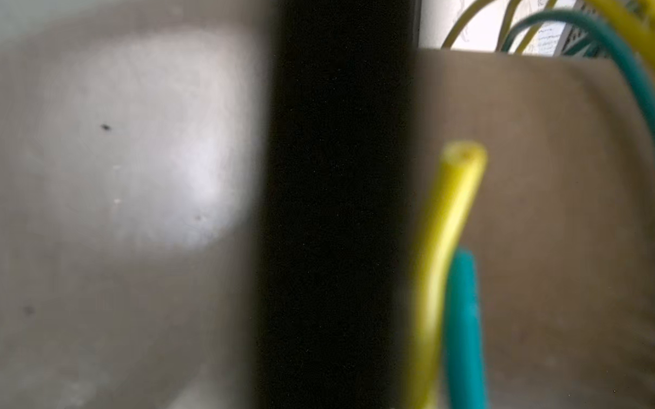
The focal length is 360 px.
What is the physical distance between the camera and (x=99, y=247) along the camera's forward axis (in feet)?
0.284

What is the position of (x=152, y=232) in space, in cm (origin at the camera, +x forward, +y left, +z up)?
(9.5, 4.2, -0.7)

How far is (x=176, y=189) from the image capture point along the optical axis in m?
0.098

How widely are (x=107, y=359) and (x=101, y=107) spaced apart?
5.3cm

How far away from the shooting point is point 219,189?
0.354 feet

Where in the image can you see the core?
[544, 249]

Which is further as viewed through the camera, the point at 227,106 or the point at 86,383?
the point at 227,106

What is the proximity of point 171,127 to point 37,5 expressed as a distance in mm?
30

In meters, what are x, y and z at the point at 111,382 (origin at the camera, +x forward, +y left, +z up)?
(0.090, 0.050, -0.039)

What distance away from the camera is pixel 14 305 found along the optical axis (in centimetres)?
7.6

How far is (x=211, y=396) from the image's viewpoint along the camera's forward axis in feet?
0.360

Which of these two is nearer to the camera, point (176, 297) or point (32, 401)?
point (32, 401)

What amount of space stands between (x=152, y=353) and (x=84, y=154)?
0.048 metres

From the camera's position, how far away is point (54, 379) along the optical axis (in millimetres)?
82

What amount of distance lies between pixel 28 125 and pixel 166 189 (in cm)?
2.8

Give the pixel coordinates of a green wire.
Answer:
(463,362)

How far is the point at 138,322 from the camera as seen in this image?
93 millimetres

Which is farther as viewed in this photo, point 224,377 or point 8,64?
point 224,377

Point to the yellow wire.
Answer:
(450, 205)

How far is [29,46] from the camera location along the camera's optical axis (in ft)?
0.250
